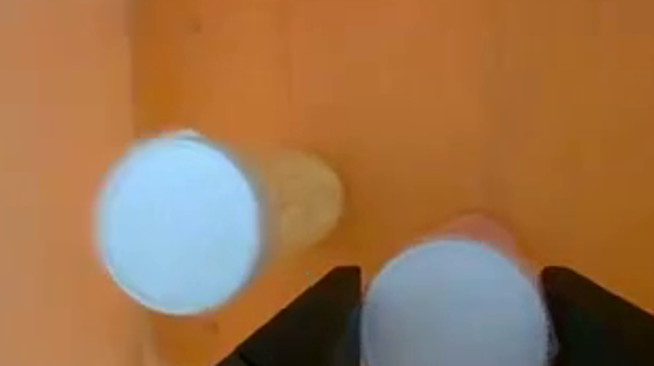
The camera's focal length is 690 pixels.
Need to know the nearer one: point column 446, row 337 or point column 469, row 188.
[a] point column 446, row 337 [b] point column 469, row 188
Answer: [a] point column 446, row 337
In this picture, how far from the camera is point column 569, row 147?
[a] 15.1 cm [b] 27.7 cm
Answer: [a] 15.1 cm
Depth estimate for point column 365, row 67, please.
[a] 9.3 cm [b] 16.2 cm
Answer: [b] 16.2 cm
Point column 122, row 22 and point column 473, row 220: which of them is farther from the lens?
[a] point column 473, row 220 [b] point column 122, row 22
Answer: [b] point column 122, row 22
